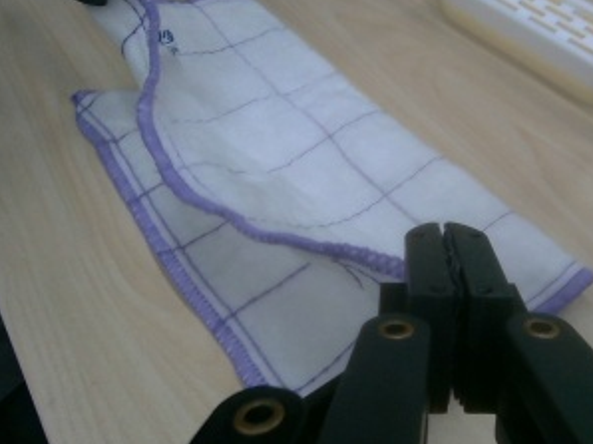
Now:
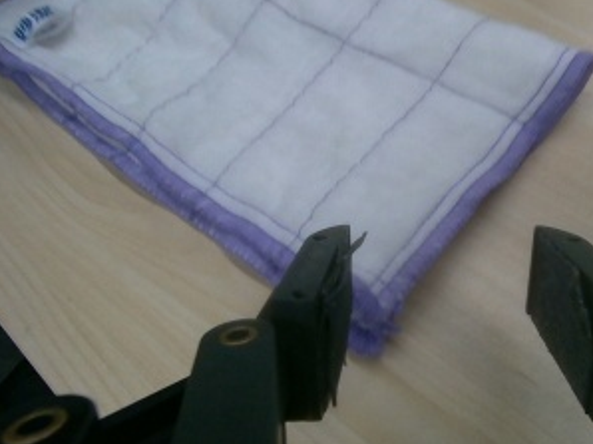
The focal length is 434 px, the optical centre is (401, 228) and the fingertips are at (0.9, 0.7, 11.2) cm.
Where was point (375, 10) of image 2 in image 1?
[418, 175]
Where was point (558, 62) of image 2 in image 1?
[563, 273]
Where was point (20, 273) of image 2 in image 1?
[57, 344]
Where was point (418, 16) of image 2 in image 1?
[454, 192]
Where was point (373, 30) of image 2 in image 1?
[411, 193]
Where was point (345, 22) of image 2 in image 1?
[390, 178]
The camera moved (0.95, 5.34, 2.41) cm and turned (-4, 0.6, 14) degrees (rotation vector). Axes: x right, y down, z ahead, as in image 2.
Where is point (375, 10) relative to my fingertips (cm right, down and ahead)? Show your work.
Match in image 1: (418, 175)
Lens distortion: small
Without the rotation = (418, 175) rotated by (4, -0.6, -14) degrees = (396, 142)
Parallax in y = 142 − 10 = 132 px
Pixels from centre = 142 − 228 = -86 px
Depth = (focal length × move down − pixels from centre × move ahead) / parallax = (434 × 5.34 − (-86) × 2.41) / 132 = (2317.56 − (-207.26)) / 132 = 2524.82 / 132 = 19.1 cm
Right of the camera = (x − centre x) × depth / focal length = (375 − 401) × 19.1 / 434 = -1.1 cm
Down from the camera = (y − centre y) × depth / focal length = (10 − 228) × 19.1 / 434 = -9.6 cm
From the fingertips = (right, down, depth) − fingertips = (-1.1, -9.6, 19.1) − (0.9, 0.7, 11.2) = (-2.0, -10.3, 7.9) cm
Between the fingers? no
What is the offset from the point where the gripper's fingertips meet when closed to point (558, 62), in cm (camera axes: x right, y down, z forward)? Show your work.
Match in image 1: (563, 273)
Lens distortion: small
Without the rotation = (563, 273) rotated by (4, -0.6, -14) degrees = (560, 203)
Parallax in y = 203 − 62 = 141 px
Pixels from centre = 203 − 228 = -25 px
Depth = (focal length × move down − pixels from centre × move ahead) / parallax = (434 × 5.34 − (-25) × 2.41) / 141 = (2317.56 − (-60.25)) / 141 = 2377.81 / 141 = 16.9 cm
Right of the camera = (x − centre x) × depth / focal length = (558 − 401) × 16.9 / 434 = 6.1 cm
Down from the camera = (y − centre y) × depth / focal length = (62 − 228) × 16.9 / 434 = -6.5 cm
From the fingertips = (right, down, depth) − fingertips = (6.1, -6.5, 16.9) − (0.9, 0.7, 11.2) = (5.2, -7.2, 5.7) cm
Between the fingers? no
